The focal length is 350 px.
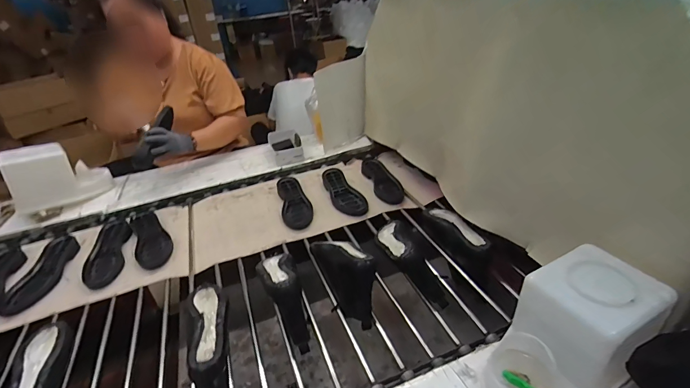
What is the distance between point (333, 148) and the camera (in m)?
1.364

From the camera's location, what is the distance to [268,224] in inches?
39.35

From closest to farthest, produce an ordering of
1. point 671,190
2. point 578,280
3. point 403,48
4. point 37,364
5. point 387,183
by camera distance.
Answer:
point 671,190
point 578,280
point 37,364
point 403,48
point 387,183

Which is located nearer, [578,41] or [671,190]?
[671,190]

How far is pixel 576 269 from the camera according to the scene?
1.669 feet

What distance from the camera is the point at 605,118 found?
464 millimetres

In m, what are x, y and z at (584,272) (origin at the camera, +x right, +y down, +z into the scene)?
(0.342, 0.112, 0.504)

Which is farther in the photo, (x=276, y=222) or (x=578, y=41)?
(x=276, y=222)

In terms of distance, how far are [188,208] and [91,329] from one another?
443 mm

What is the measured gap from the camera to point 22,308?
31.74 inches

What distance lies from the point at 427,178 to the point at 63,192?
112.6cm

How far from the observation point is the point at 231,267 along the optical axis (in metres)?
0.872

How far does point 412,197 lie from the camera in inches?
41.83

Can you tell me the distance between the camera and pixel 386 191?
108.1 cm

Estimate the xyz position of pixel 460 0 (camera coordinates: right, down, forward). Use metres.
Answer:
(0.255, -0.429, 0.782)

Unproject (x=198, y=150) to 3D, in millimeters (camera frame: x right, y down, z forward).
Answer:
(-515, -154, 1243)

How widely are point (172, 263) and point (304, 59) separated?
174.0cm

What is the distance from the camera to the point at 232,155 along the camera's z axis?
130.9 centimetres

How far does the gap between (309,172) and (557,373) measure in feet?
3.028

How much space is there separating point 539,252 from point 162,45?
126.9cm

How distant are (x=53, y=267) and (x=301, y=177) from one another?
71.6 cm

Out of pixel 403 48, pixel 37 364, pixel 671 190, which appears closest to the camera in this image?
pixel 671 190
